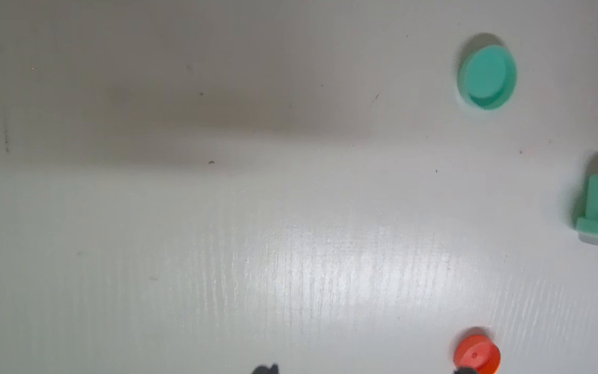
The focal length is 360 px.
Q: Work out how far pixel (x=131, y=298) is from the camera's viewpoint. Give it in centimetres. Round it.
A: Maybe 17 centimetres.
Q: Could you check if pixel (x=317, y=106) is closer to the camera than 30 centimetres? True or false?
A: True.
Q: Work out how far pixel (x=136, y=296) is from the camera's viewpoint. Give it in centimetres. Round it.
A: About 17 centimetres.
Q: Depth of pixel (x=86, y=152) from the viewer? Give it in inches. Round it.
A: About 6 inches from the camera.
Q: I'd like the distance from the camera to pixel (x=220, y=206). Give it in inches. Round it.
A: Somewhere near 6 inches.
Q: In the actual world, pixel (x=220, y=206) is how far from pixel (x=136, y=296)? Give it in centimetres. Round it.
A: About 5 centimetres.
